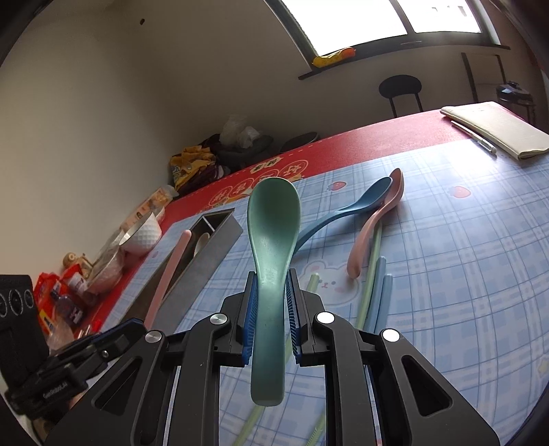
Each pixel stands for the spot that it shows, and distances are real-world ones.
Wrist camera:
Q: How far is the spot at <398, 249> to the spot at <345, 202>? Tell me briefly.
A: About 111mm.
Q: Say whether the spot at <113, 263> is located less than 850mm from the camera that shot this. Write 1 for yes and 0 for no.
A: 1
Q: Depth-wise, the spot at <345, 202> or the spot at <393, 215>: which comes first? Answer in a sentence.
A: The nearer one is the spot at <393, 215>.
Q: How much distance lies between the spot at <275, 142> and the spot at <113, 263>, point to point? Answer in a sentence.
A: It's about 1113mm.
Q: Check whether the distance from the camera to the spot at <387, 82> is below 510mm. Write 1 for yes and 0 for no.
A: 0
Q: How far away does the spot at <398, 249> sit from the point where this was shot? Answer in a sentence.
A: The depth is 170mm.
